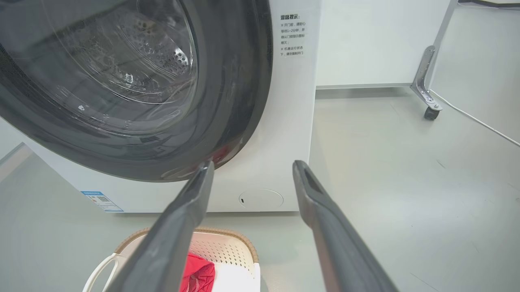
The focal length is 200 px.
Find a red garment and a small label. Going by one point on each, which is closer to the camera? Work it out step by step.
Red garment: pixel (199, 270), depth ≈ 42.9 cm
Small label: pixel (293, 24), depth ≈ 24.6 cm
Compare the depths: 24.6 < 42.9
Closer: small label
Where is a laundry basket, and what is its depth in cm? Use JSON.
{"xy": [221, 245], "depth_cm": 43.1}
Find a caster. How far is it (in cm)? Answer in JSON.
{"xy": [430, 114], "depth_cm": 78.4}
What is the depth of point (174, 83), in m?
0.336
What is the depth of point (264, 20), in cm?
22.6
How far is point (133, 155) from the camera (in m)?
0.381
